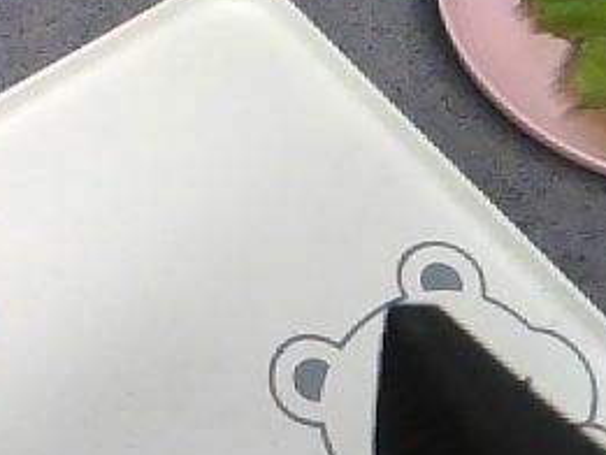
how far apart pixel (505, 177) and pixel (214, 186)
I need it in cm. 12.8 centimetres
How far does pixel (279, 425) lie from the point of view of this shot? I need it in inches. 17.4 inches
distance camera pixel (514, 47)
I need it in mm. 540 millimetres
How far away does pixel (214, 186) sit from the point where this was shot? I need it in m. 0.481 metres
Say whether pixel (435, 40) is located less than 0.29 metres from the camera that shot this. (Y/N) N
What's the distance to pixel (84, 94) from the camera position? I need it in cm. 49.0 centimetres
